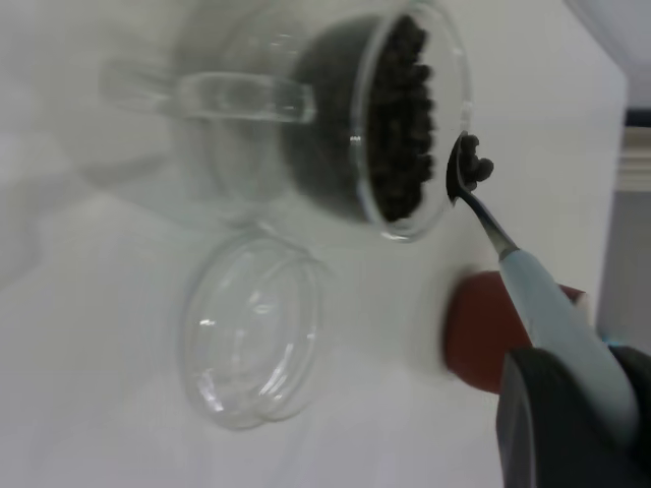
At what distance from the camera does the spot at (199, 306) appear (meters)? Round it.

Roughly 0.26 m

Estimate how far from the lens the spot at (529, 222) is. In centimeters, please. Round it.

Roughly 62 cm

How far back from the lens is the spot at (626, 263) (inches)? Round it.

Roughly 62 in

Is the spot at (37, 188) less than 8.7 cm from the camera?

Nope

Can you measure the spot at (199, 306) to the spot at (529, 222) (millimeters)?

Roughly 442 mm

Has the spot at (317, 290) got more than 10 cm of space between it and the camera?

Yep

